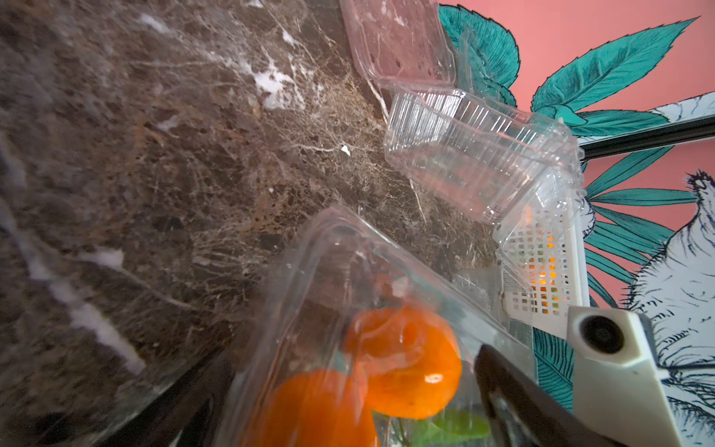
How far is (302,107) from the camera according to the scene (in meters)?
0.161

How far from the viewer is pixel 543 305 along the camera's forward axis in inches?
15.31

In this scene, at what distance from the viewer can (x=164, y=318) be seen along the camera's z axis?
10.1 cm

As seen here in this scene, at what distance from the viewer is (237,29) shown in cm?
13.4

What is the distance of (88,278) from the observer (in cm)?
8.7

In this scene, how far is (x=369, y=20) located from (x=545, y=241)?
1.268 feet

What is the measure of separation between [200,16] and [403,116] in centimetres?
17.2

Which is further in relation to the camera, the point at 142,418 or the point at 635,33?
the point at 635,33

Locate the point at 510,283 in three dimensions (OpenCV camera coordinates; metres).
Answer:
(0.276, 0.108, 0.434)

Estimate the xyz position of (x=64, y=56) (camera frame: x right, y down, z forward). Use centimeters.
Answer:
(-10.0, -5.2, 8.7)

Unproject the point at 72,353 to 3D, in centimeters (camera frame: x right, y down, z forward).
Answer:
(-9.2, 4.2, 8.3)

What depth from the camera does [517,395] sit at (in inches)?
2.89

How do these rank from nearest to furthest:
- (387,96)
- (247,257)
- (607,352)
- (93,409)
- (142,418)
(142,418) → (93,409) → (247,257) → (607,352) → (387,96)

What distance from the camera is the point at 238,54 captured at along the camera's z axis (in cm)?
13.3

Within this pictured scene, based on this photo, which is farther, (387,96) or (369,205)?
(387,96)

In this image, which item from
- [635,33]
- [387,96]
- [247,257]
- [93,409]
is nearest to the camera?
[93,409]

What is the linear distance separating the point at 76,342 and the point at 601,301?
0.842 m

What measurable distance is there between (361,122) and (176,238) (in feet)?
0.492

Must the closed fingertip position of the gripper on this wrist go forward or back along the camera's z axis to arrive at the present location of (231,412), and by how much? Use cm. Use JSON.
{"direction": "forward", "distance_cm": 2.2}

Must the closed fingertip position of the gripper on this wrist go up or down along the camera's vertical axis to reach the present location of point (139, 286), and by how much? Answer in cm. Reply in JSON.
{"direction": "up", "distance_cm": 2.5}

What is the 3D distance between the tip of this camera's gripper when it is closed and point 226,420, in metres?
0.070

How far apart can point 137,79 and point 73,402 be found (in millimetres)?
111

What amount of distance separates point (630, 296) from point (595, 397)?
0.604 m

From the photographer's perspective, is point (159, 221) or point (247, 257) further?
point (247, 257)

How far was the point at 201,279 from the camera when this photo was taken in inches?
4.41

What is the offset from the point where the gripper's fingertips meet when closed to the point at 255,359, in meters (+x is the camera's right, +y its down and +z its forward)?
(-0.048, 0.017, 0.031)

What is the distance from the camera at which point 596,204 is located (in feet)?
2.028
